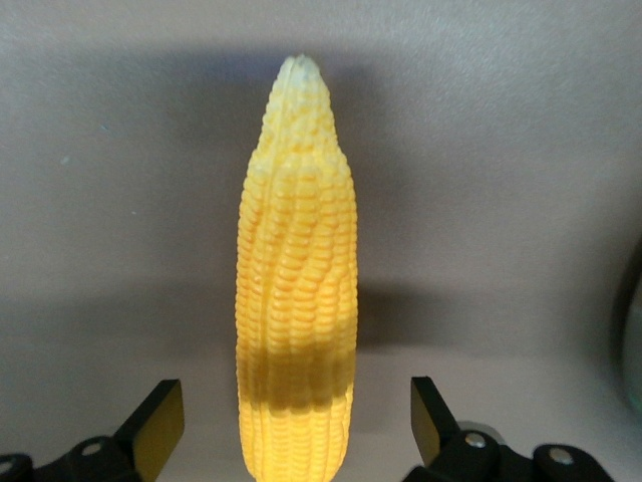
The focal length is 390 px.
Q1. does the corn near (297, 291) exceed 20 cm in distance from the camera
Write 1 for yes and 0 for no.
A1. 0

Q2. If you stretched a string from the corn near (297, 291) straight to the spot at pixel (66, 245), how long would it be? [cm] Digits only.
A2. 11.3

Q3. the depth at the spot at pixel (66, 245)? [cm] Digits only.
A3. 16.9

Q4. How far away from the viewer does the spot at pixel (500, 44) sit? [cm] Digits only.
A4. 13.0

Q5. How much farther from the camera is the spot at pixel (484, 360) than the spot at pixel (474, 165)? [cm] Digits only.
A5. 3.6

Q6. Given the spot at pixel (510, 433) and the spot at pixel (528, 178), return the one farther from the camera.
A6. spot at pixel (510, 433)

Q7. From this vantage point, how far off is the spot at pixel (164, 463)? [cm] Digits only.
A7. 13.1

